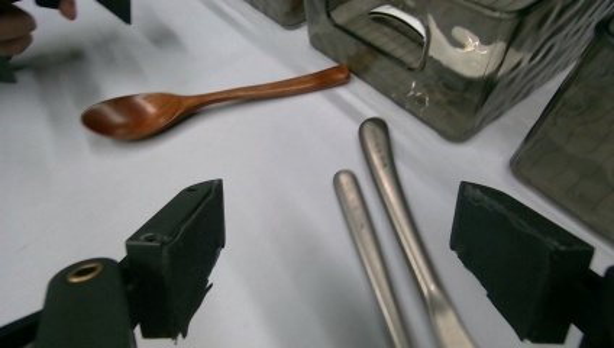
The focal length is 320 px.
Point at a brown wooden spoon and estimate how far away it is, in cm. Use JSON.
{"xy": [129, 118], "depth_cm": 21.1}
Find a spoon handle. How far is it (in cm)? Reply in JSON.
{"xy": [383, 148], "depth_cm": 17.7}
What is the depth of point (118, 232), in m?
0.175
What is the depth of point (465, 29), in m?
0.134
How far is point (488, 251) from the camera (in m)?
0.080
